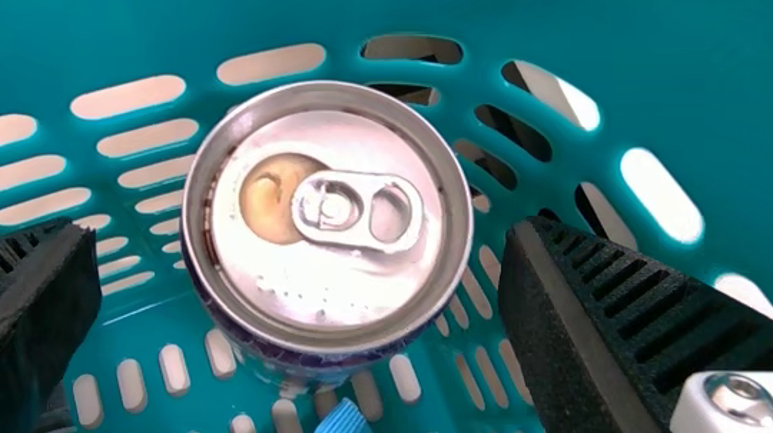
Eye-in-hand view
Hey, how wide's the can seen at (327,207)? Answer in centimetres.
5.6 cm

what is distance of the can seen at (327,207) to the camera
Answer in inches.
4.2 in

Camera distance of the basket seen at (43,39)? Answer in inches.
4.1 in

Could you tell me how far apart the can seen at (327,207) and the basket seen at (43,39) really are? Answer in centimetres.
6.2 cm

